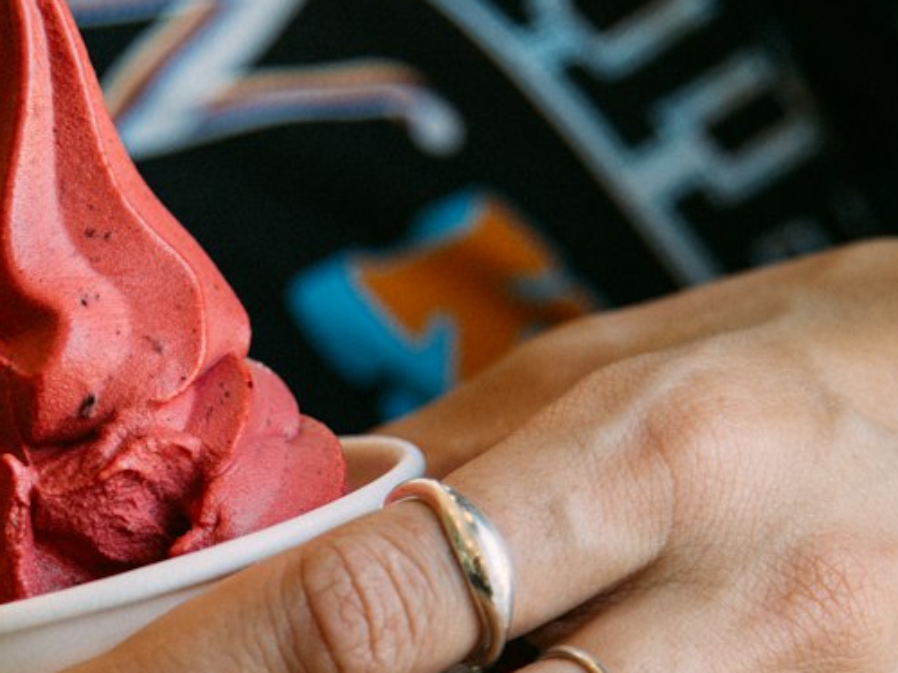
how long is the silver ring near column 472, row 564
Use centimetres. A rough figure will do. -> 2cm
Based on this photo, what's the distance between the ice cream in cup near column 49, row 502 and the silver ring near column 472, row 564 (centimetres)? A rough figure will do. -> 5cm
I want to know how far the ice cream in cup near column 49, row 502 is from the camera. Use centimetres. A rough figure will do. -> 41cm
